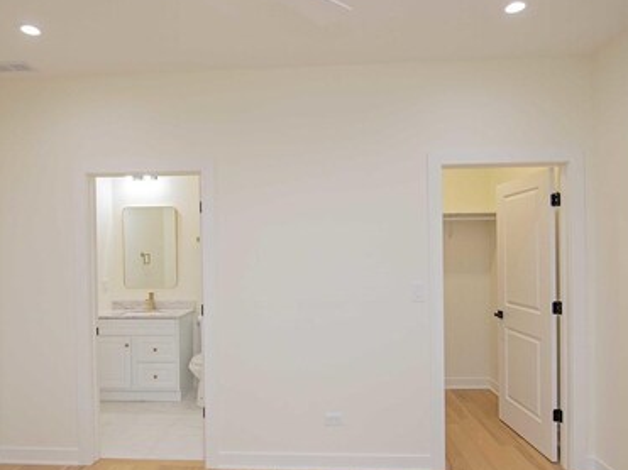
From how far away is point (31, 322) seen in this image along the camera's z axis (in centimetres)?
287

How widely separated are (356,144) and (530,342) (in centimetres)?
196

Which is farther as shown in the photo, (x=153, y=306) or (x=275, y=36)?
(x=153, y=306)

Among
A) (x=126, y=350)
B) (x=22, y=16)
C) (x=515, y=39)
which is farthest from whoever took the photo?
(x=126, y=350)

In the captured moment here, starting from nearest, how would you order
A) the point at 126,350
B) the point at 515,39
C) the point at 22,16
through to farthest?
the point at 22,16, the point at 515,39, the point at 126,350

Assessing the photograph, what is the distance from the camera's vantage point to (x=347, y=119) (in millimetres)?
2924

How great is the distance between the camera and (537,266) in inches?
121

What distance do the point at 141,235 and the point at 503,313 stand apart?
12.6ft

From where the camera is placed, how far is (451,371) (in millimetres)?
4550

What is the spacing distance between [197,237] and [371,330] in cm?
264

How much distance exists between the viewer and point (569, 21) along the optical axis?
98.1 inches

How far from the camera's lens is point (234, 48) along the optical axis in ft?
8.65

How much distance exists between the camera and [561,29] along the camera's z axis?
258 cm

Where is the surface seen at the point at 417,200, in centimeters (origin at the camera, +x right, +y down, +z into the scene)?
(69, -22, 289)

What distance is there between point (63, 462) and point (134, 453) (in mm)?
475

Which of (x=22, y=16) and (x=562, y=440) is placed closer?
(x=22, y=16)

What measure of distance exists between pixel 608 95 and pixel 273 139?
2.15m

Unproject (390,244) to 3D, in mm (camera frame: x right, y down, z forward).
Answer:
(511, 74, 2875)

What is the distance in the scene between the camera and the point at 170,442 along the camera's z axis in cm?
318

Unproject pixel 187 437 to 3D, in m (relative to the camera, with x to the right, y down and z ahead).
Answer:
(-1.05, 1.67, 3.28)

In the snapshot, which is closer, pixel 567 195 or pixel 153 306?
pixel 567 195

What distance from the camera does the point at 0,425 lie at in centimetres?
282

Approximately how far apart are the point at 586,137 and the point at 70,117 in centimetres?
356
